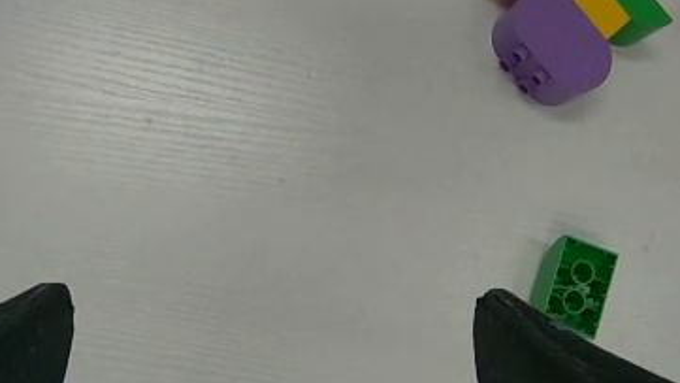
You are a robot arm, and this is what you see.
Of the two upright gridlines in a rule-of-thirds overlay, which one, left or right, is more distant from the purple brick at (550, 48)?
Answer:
left
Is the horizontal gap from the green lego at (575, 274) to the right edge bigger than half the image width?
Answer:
no
